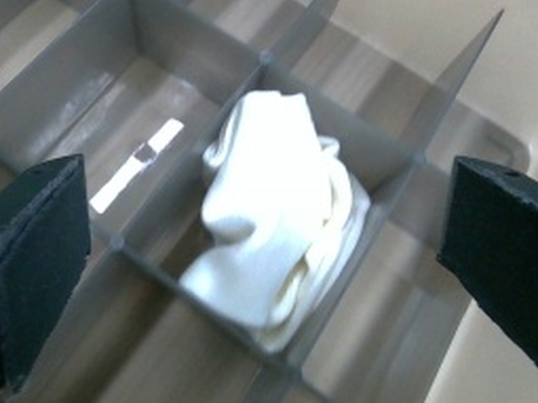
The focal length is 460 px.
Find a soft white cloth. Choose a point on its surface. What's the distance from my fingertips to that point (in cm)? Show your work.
Where the fingertips would meet: at (264, 180), depth ≈ 11.4 cm
Soft white cloth: at (285, 203), depth ≈ 14.2 cm
Forward = object depth - fingertip depth = 14.2 - 11.4 = 2.8 cm
Right of the fingertips ≈ 0.9 cm
Down from the fingertips ≈ 0.9 cm
Distance = sqrt(forward^2 + right^2 + down^2) = sqrt(2.8^2 + 0.9^2 + 0.9^2) = 3.1 cm
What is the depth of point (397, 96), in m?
0.21
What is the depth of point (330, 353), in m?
0.17
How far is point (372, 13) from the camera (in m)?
0.20
